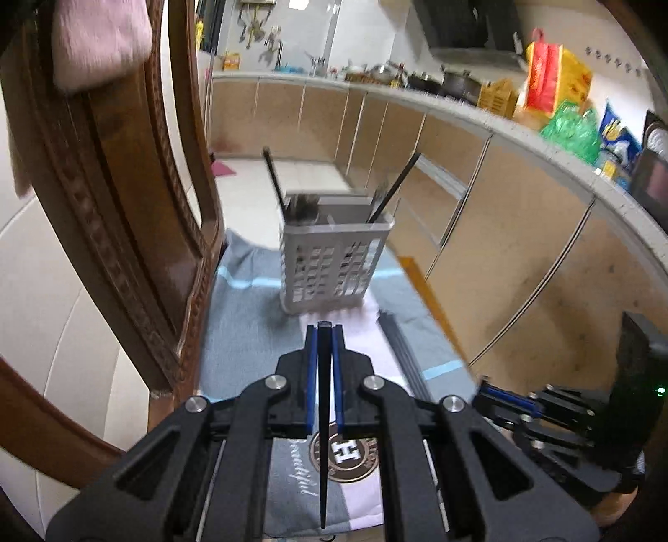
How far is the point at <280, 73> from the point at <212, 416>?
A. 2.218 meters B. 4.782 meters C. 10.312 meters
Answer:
A
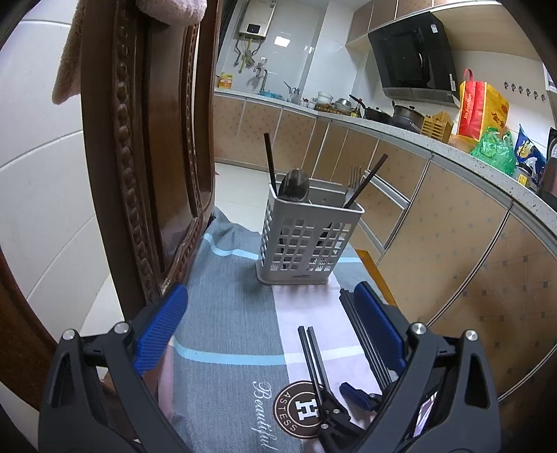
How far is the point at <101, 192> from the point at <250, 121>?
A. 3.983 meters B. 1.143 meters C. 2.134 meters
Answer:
C
